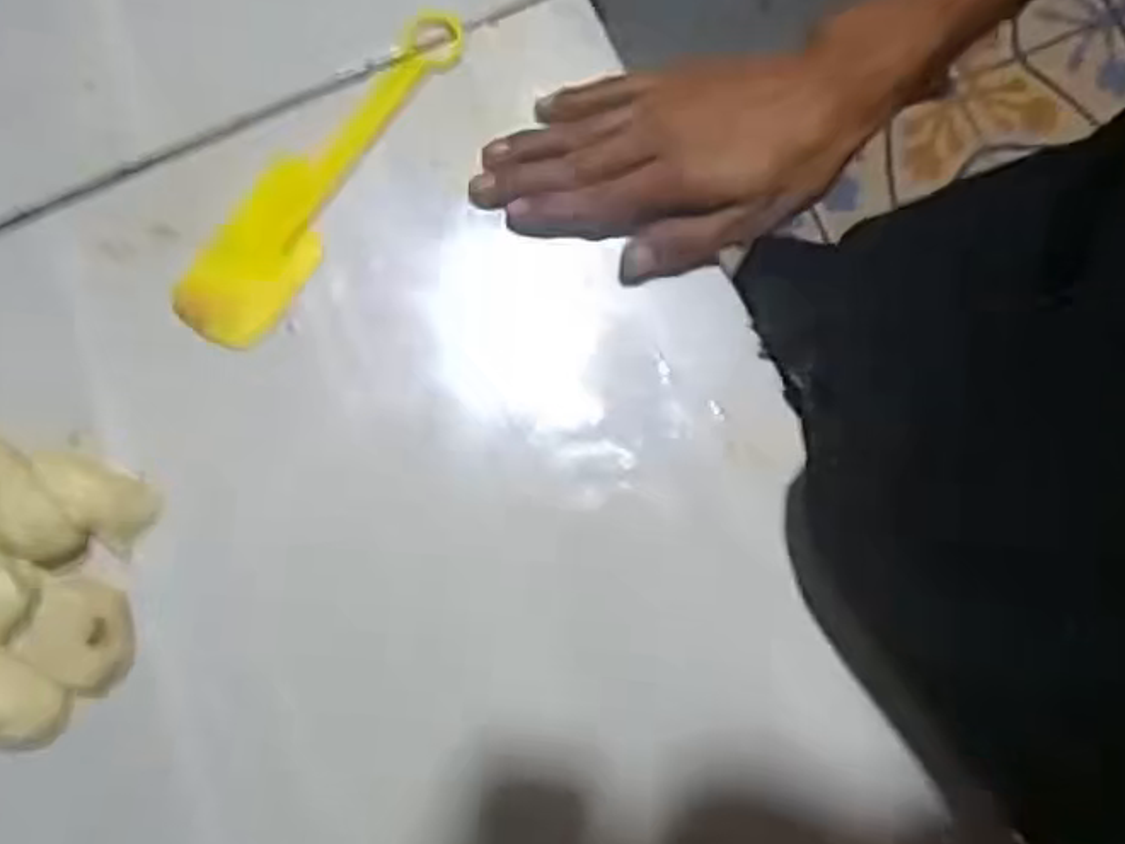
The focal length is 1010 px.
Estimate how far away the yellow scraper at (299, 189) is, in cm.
48.0
